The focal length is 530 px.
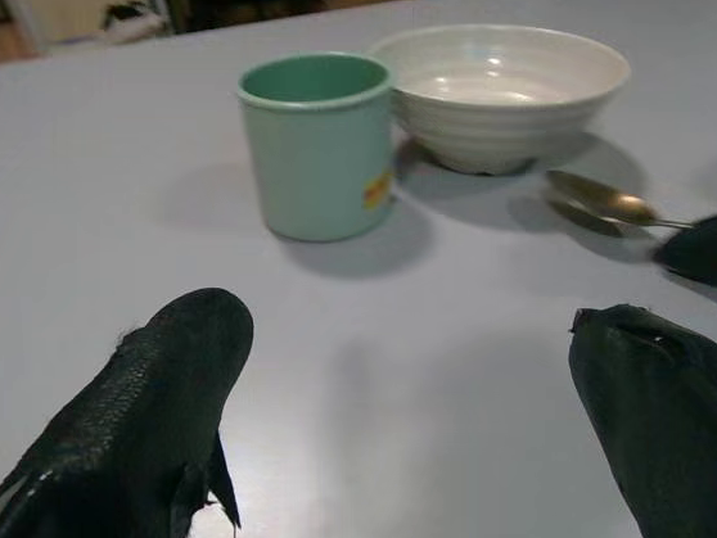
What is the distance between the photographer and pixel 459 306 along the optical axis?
26.0 cm

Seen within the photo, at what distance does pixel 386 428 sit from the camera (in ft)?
0.683

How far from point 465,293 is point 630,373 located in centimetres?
18.7

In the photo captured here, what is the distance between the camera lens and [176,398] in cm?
7.0

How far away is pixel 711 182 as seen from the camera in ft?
1.102

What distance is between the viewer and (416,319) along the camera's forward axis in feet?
0.835

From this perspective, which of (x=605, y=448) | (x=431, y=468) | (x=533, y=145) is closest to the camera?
(x=605, y=448)

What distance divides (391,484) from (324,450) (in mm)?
29

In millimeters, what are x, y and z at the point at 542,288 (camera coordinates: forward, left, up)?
(266, -94, -10)

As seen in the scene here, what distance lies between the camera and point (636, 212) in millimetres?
285

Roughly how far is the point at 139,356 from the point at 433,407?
16.1cm

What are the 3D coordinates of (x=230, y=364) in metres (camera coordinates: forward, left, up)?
(0.097, 0.024, -0.018)

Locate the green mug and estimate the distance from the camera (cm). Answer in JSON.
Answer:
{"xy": [319, 141], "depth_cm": 26.7}

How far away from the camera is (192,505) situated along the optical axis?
7.6 centimetres

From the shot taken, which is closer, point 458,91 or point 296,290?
point 296,290

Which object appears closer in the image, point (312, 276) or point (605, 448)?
point (605, 448)

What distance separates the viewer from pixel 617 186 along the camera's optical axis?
0.338 meters

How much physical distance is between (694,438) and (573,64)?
13.92 inches
